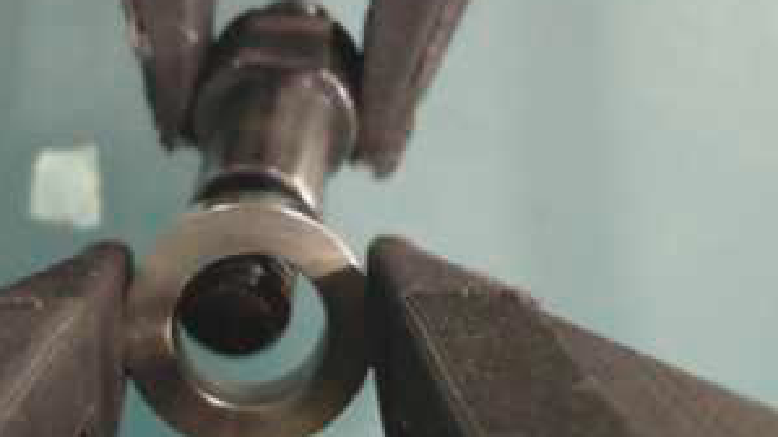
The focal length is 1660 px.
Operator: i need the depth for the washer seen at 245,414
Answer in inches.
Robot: About 6.3 in.
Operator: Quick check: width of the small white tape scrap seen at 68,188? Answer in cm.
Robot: My estimate is 1.2 cm.
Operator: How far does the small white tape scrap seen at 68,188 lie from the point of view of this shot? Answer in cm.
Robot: It's roughly 27.2 cm from the lens.
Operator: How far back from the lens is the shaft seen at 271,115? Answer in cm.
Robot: About 16.2 cm from the camera.
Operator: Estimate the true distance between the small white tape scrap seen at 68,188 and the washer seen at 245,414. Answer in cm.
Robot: Approximately 11.8 cm.
